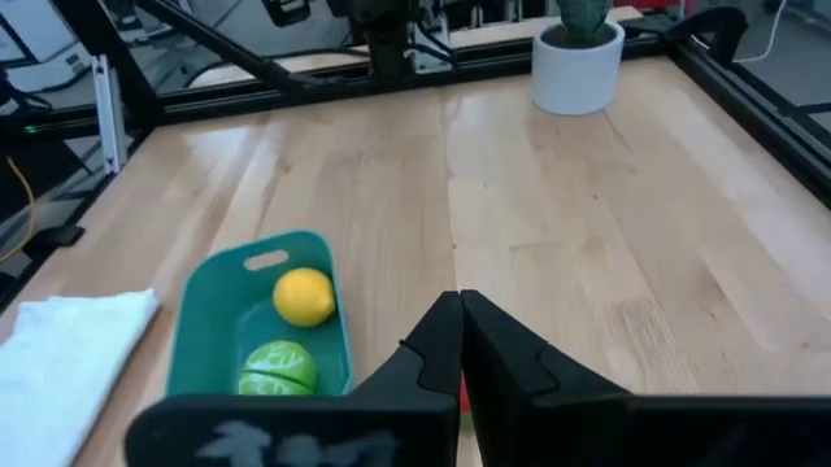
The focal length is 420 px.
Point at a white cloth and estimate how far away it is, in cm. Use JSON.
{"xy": [65, 352], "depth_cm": 33.0}
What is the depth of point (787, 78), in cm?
190.7
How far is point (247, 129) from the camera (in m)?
0.564
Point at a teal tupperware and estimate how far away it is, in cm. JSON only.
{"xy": [229, 323], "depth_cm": 32.3}
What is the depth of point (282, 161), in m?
0.494
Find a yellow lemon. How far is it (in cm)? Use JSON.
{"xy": [304, 291], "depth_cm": 29.9}
